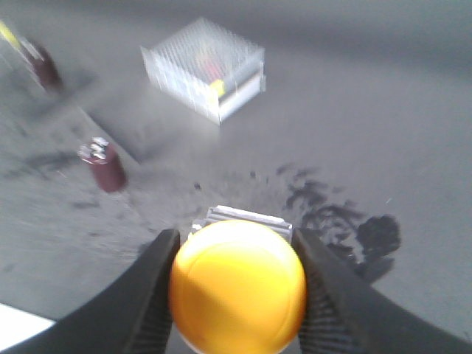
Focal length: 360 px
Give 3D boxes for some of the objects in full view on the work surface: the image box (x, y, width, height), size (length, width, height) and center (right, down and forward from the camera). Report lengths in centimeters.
1. dark red cylinder: [84, 143, 43, 49], [2.8, 1.6, 5.0], [-12.5, -0.1, 36.2] cm

